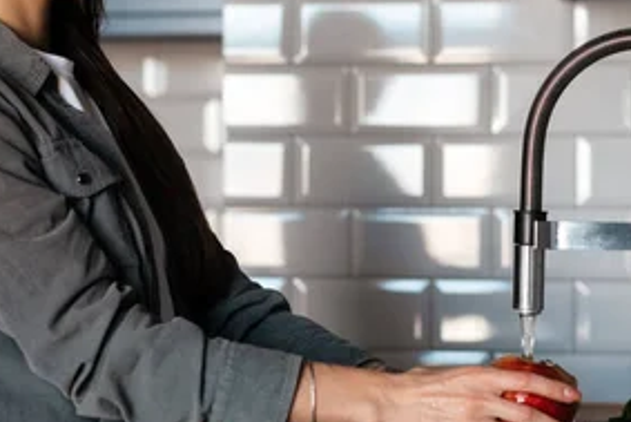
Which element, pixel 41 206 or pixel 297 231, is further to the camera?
pixel 297 231

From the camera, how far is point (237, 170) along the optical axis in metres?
2.30

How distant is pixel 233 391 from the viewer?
1349 millimetres

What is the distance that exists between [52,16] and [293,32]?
54cm

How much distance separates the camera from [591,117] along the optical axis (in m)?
2.26

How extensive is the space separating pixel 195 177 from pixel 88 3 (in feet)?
4.22

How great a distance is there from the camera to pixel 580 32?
7.42ft

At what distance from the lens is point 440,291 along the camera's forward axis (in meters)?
2.30

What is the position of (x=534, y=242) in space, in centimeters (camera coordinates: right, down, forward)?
(19, 3, 144)

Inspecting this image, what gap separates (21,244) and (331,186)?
95 centimetres

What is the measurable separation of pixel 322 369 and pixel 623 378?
0.97m

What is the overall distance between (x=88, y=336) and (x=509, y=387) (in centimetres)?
38

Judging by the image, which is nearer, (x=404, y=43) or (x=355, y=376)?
(x=355, y=376)

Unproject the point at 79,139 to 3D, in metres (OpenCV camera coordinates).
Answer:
(-0.23, -0.07, 1.63)

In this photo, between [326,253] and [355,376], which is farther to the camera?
[326,253]

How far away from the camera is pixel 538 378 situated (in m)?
1.18

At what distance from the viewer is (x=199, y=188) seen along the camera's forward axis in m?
3.16

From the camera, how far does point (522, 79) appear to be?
7.49 feet

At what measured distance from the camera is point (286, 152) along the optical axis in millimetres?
2314

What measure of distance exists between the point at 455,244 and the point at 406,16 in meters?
0.33

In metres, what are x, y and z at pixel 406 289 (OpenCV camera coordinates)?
(0.13, 0.11, 2.30)
